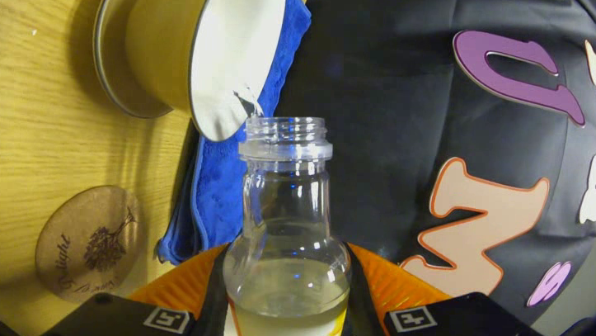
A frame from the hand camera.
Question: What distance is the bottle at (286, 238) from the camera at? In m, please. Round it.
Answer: 0.11

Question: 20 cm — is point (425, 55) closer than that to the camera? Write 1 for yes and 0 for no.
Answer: 0

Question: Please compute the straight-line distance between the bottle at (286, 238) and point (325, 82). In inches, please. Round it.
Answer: 17

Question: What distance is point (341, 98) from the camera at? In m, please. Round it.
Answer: 0.48

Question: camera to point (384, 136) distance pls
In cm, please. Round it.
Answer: 47

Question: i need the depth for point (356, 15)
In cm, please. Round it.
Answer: 45

